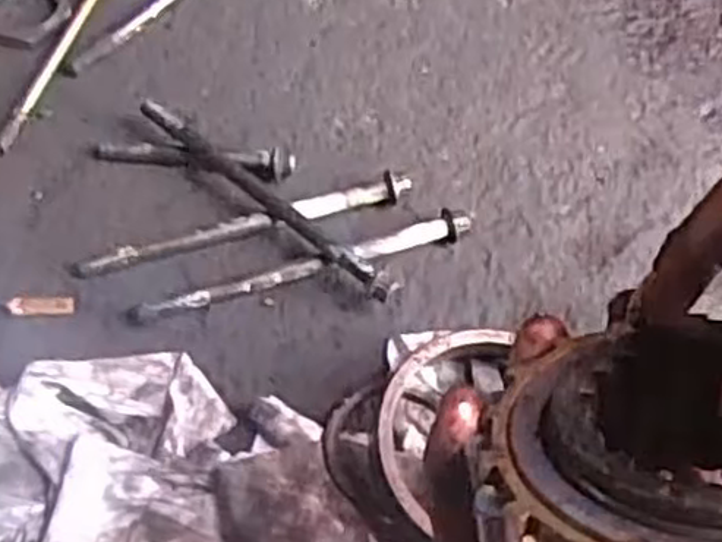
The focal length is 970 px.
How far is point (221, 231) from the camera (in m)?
0.572
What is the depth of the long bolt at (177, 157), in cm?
60.7
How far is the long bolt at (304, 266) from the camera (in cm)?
56.6
